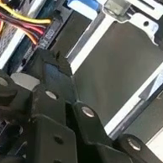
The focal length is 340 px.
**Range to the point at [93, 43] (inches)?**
about 7.9 inches

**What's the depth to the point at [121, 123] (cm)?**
about 21.6 centimeters

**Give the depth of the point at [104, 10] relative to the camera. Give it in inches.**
about 7.6 inches

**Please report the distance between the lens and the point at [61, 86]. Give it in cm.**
about 13.8 centimeters

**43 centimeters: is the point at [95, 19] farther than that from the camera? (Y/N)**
N

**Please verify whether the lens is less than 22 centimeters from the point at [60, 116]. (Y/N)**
Y

